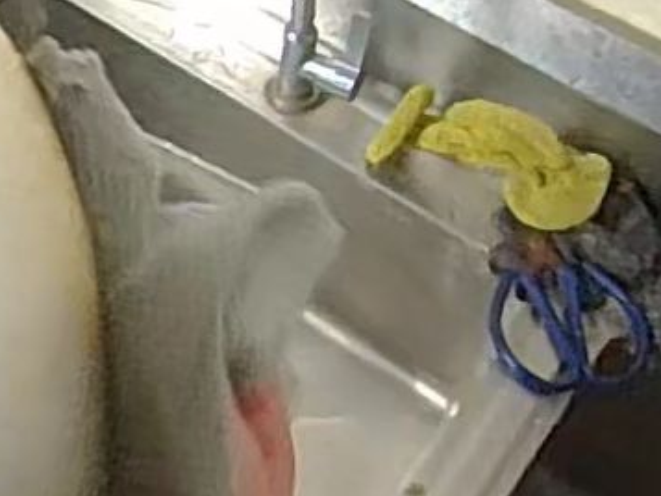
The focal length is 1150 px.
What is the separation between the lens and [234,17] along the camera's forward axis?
3.442ft

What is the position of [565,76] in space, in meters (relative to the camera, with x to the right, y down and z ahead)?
(0.165, -0.123, 0.840)

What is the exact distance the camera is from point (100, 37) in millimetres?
963

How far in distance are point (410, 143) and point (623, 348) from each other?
206 millimetres

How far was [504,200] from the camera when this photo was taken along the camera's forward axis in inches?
34.79

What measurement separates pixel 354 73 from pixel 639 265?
0.250m

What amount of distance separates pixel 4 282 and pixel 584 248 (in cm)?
69.0

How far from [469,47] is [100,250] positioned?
66.6 centimetres

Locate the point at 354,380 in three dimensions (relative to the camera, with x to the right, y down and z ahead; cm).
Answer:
(2.0, 11.9, 105.8)

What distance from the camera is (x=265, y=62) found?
988 mm

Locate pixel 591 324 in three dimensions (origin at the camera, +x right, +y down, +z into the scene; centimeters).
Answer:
(18.2, 5.3, 84.5)

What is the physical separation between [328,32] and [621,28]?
0.750ft

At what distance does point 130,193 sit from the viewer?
27.0cm

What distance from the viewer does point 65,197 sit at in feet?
0.838

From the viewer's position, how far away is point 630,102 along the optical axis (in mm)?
822

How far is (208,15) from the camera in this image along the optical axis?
1.052 m

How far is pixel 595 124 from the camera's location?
90.3cm
